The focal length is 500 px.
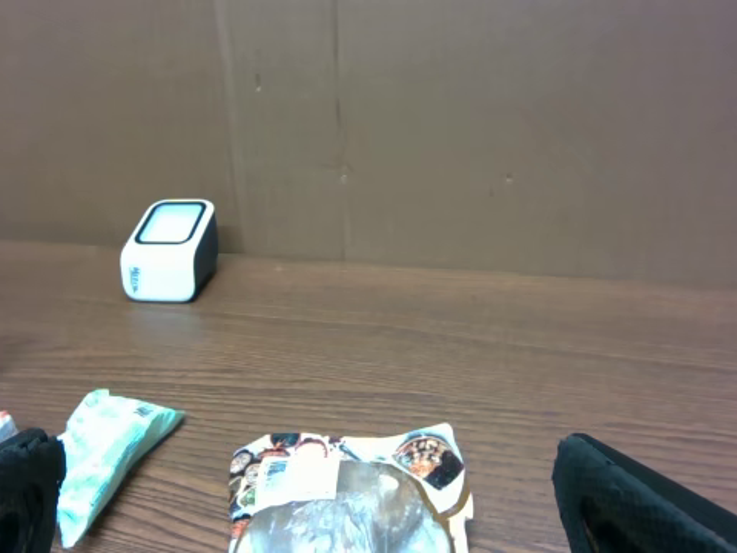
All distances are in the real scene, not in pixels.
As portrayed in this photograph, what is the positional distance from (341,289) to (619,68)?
0.360 meters

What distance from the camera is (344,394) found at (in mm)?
407

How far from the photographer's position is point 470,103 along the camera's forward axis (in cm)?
55.0

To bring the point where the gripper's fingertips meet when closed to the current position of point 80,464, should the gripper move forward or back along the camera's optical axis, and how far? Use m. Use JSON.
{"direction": "forward", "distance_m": 0.202}

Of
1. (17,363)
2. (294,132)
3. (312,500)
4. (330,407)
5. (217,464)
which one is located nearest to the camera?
(312,500)

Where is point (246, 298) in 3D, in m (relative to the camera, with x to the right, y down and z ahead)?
(-0.141, 0.026, 0.564)

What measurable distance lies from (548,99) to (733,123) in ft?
0.550

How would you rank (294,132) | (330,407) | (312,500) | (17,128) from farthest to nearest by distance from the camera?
(17,128), (294,132), (330,407), (312,500)

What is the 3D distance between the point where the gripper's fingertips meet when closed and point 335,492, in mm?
198

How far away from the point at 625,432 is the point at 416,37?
0.418m

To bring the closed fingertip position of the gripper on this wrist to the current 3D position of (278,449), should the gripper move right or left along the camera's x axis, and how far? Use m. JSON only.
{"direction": "left", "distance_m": 0.048}

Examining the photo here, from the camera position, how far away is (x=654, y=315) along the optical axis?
522 mm

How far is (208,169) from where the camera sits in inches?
25.50

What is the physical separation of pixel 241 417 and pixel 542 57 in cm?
45.0

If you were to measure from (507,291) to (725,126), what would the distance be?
0.837 feet

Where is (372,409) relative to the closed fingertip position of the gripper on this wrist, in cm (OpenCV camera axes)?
(1.2, 6.9, 29.7)

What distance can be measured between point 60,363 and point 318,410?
0.849 ft

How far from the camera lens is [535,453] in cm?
35.1

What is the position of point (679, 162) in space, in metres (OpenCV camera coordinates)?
(0.312, -0.115, 0.533)

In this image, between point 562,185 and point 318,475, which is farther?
point 562,185

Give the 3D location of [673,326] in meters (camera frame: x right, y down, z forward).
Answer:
(0.288, 0.048, 0.503)

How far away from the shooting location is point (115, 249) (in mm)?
714

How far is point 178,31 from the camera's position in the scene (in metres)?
0.581

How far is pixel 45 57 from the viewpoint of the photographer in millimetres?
635

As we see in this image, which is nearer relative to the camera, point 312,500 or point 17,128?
point 312,500

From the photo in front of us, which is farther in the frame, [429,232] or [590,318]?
[429,232]

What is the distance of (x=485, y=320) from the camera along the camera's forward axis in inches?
20.35
